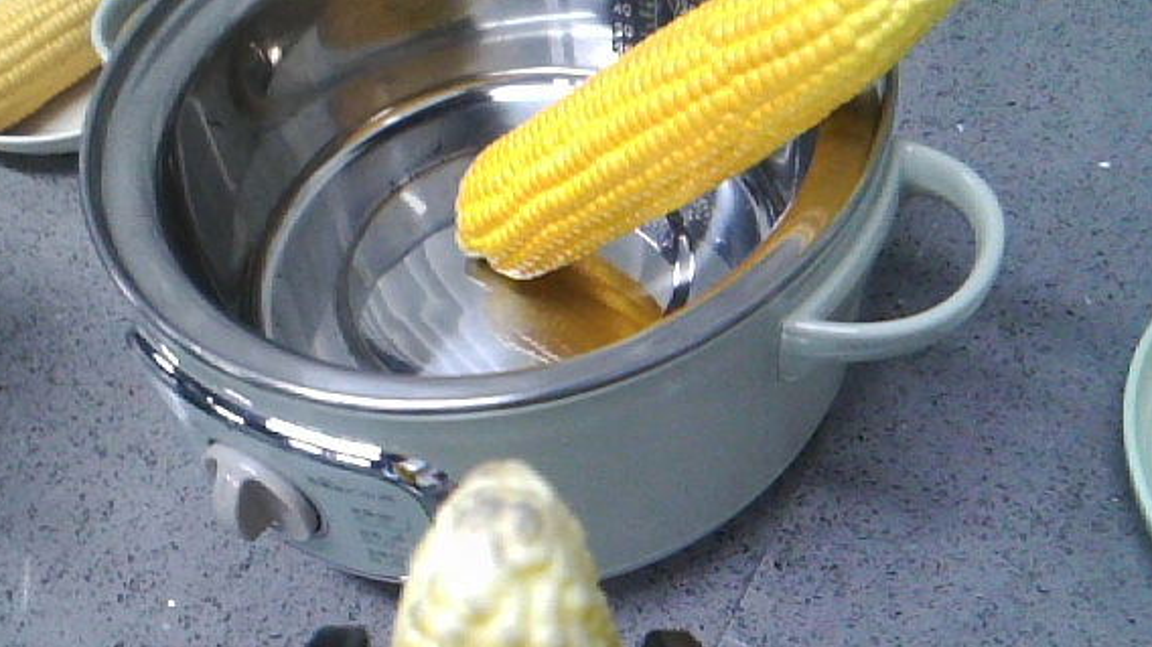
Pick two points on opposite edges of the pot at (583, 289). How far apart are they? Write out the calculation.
True size ≈ 22.4 cm
Edges: (122, 289), (988, 289)
Apparent size = 988 - 122 = 866 px
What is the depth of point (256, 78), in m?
0.359
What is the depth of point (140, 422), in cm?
41.6
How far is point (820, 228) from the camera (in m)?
0.257
